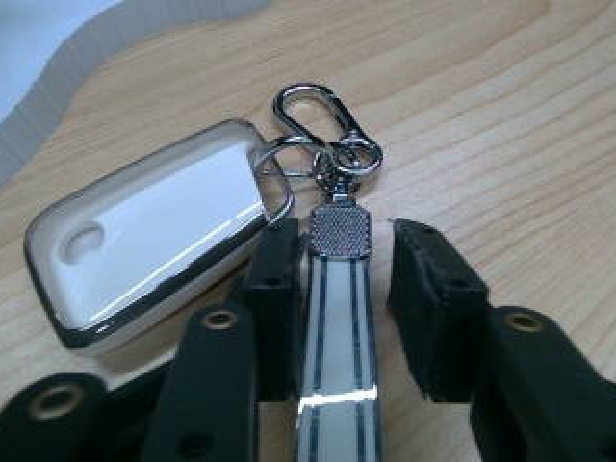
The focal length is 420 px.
Locate the strap and estimate the distance from the camera (inches).
<335, 318>, 3.2 in
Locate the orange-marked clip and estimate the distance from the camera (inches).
This image doesn't seem to have an orange-marked clip in it.
Find a clip and give the pixel.
<312, 108>
